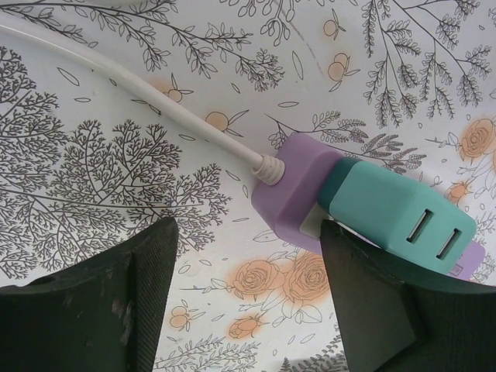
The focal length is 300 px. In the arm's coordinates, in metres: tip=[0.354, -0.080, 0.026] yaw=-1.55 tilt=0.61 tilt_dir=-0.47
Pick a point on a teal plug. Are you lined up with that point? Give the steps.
Teal plug: at (395, 211)
Spot straight below the gripper: (237, 210)
Error right in the picture ≈ 0.036 m
Error up in the picture ≈ 0.025 m
Picture right, in the arm's axes = (cos(yaw), sin(yaw)) = (cos(-1.55), sin(-1.55)) = (0.021, -1.000)
Picture up, in the arm's axes = (-sin(yaw), cos(yaw)) = (1.000, 0.021)
Move = error right × picture right + error up × picture up = 0.036 × (0.021, -1.000) + 0.025 × (1.000, 0.021) = (0.026, -0.035) m
Target = tip + move = (0.354, -0.080) + (0.026, -0.035) = (0.380, -0.115) m
Length of the move = √(0.026² + (-0.035)²) = 0.044 m
Lined up (within 0.02 m)? 0.044 ≥ 0.02, so no
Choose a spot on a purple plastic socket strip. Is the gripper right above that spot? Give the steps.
Purple plastic socket strip: at (284, 204)
Spot straight below the gripper: (237, 210)
Error right in the picture ≈ 0.013 m
Error up in the picture ≈ 0.015 m
Picture right, in the arm's axes = (cos(yaw), sin(yaw)) = (cos(-1.55), sin(-1.55)) = (0.021, -1.000)
Picture up, in the arm's axes = (-sin(yaw), cos(yaw)) = (1.000, 0.021)
Move = error right × picture right + error up × picture up = 0.013 × (0.021, -1.000) + 0.015 × (1.000, 0.021) = (0.015, -0.013) m
Target = tip + move = (0.354, -0.080) + (0.015, -0.013) = (0.369, -0.093) m
Length of the move = √(0.015² + (-0.013)²) = 0.01985 m
Lined up (within 0.02 m)? 0.01985 < 0.02, so yes
